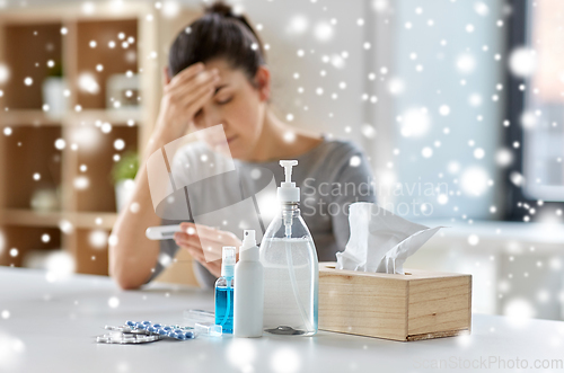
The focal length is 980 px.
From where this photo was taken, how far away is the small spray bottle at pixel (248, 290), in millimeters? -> roughly 1179 millimeters
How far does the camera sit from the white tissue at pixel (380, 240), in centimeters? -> roughly 126.5 centimeters
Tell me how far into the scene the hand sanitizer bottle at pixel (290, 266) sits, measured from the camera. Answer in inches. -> roughly 47.3 inches
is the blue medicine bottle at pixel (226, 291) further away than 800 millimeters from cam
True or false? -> true
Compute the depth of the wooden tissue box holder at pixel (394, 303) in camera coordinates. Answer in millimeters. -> roughly 1187 millimeters
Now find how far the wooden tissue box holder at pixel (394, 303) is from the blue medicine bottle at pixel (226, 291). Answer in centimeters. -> roughly 20.8 centimeters
